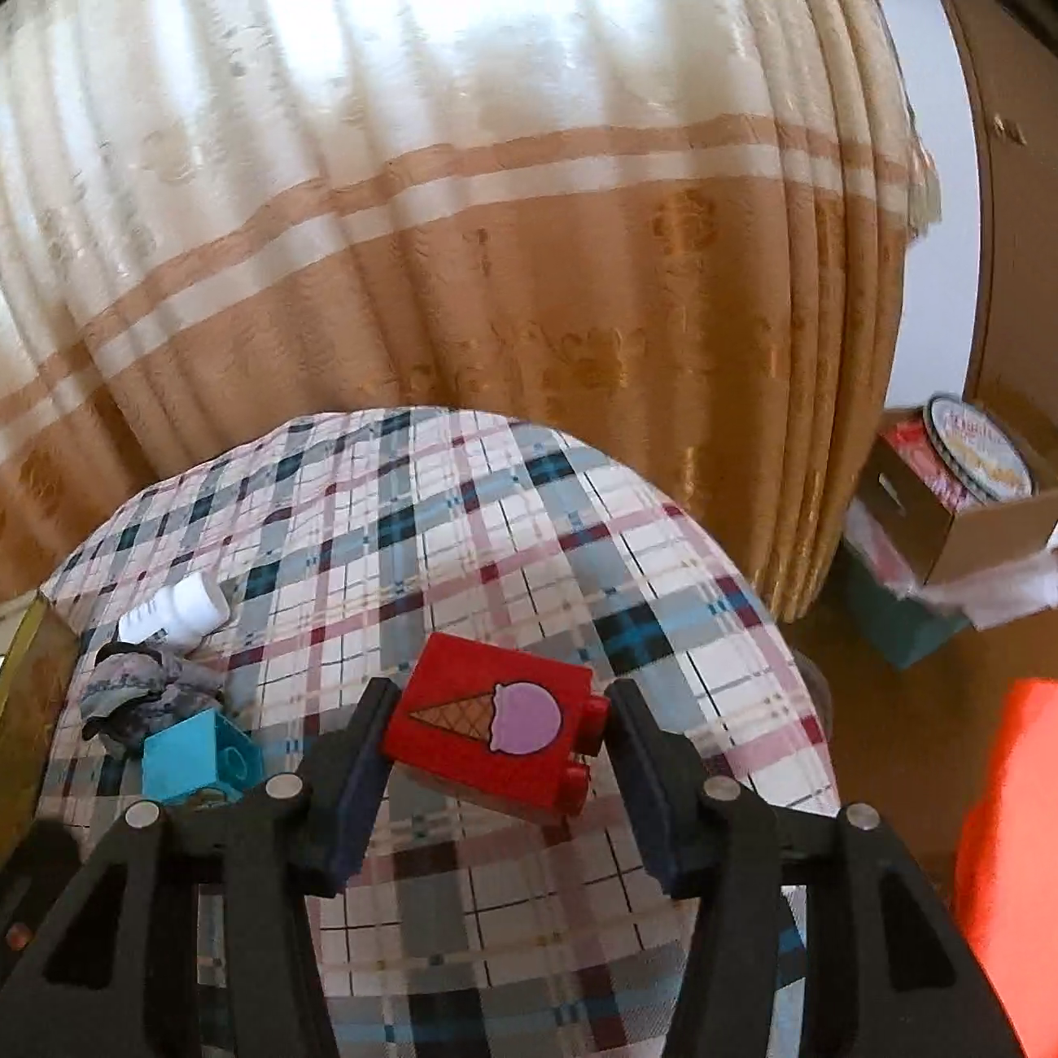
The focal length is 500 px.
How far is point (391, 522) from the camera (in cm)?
25.2
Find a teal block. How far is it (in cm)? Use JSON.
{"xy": [201, 751], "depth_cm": 14.1}
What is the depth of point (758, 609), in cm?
15.7
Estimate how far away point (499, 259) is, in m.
0.421
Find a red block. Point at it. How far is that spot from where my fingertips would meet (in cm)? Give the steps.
Where the fingertips would meet: pixel (502, 699), depth: about 12.9 cm
Red block: pixel (495, 725), depth: about 9.7 cm
Forward = object depth - fingertip depth = 9.7 - 12.9 = -3.2 cm
Right of the fingertips: about -0.2 cm
Down from the fingertips: about -0.3 cm
Distance = sqrt(forward^2 + right^2 + down^2) = sqrt((-3.2)^2 + (-0.2)^2 + (-0.3)^2) = 3.2 cm
